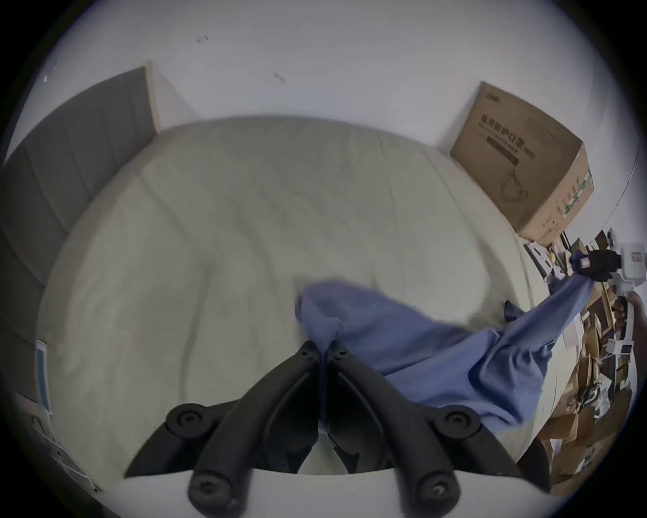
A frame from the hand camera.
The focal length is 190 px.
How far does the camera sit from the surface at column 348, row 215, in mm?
317 mm
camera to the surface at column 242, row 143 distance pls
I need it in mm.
437 mm
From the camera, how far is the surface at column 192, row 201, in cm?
28.5 cm
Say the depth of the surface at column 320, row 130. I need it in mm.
563 mm
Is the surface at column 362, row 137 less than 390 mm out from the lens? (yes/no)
no
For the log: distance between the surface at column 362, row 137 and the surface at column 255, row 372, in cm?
72.6 cm
